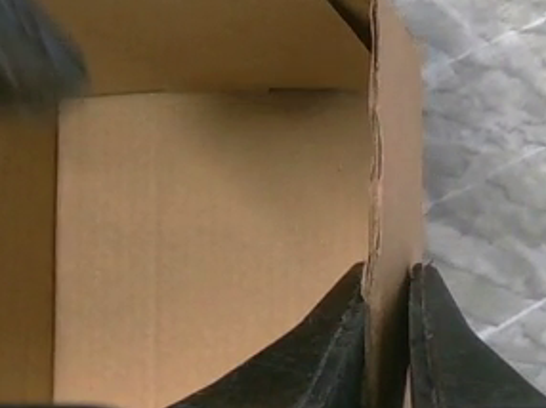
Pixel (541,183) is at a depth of 20.9 centimetres.
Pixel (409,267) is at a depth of 14.2 centimetres.
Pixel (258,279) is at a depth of 19.5 centimetres.
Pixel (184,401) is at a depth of 8.5 centimetres.
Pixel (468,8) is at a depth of 21.2 centimetres.
